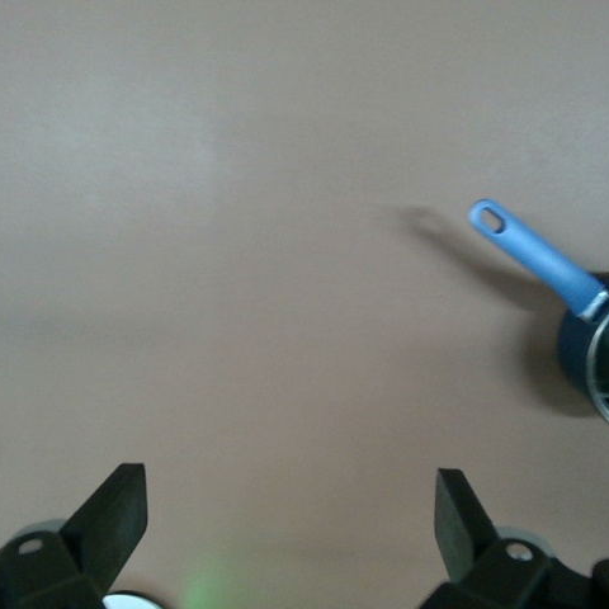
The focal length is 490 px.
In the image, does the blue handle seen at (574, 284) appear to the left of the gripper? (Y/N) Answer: N
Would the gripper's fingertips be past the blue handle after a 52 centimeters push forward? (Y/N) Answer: Y
